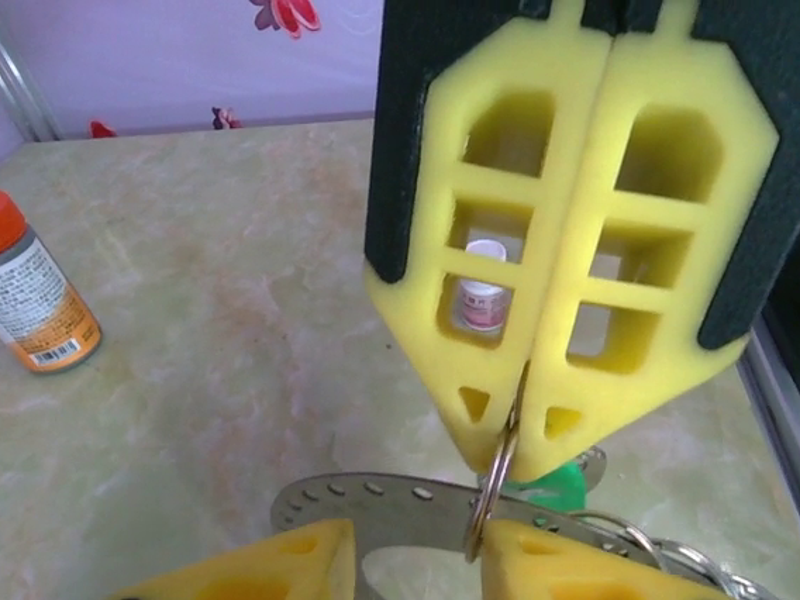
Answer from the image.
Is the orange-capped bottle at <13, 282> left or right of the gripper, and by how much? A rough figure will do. left 23 cm
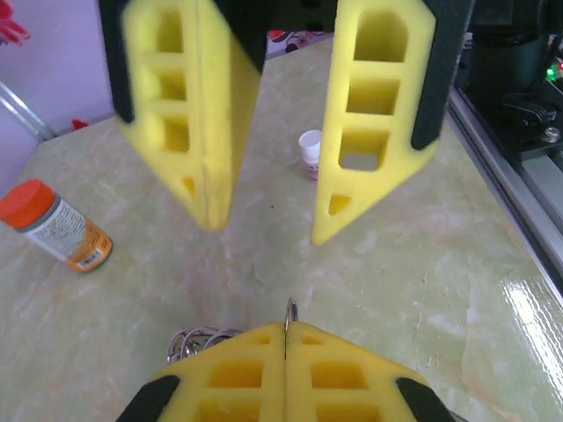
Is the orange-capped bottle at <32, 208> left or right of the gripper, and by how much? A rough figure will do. left 25 cm
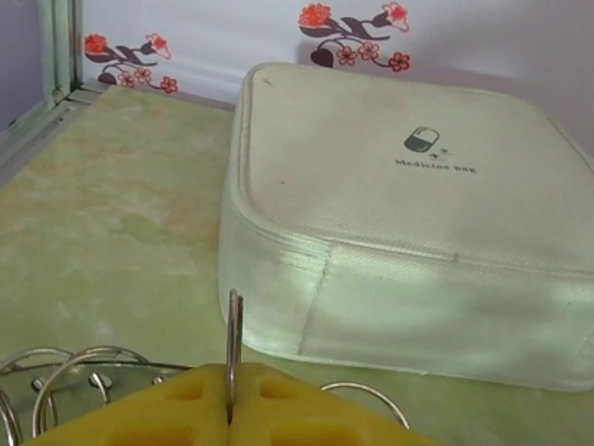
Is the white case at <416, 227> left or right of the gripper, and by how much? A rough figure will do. right 10 cm
